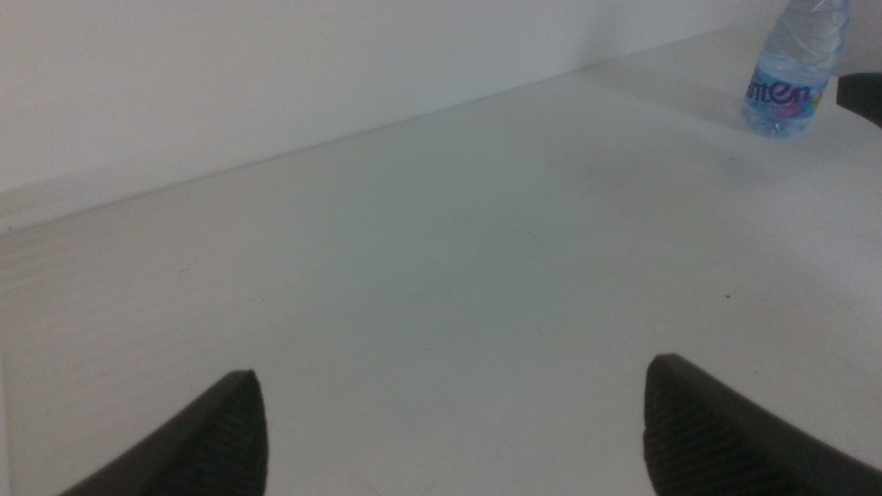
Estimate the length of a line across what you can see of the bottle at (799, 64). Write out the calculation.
Actual size: about 6.3 cm
Opposite edges: (762, 49), (828, 77)
Size in pixels = sqrt((828 - 762)^2 + (77 - 49)^2) = 72 px
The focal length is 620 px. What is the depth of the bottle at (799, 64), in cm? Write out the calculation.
Depth = focal length * actual size / size in pixels = 620 * 6.3 / 72 = 54.2 cm
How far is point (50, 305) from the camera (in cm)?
48.9
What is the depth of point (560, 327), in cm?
45.0
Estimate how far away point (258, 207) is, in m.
0.572
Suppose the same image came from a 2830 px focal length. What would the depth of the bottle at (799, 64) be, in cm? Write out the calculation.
Depth = focal length * actual size / size in pixels = 2830 * 6.3 / 72 = 247.6 cm
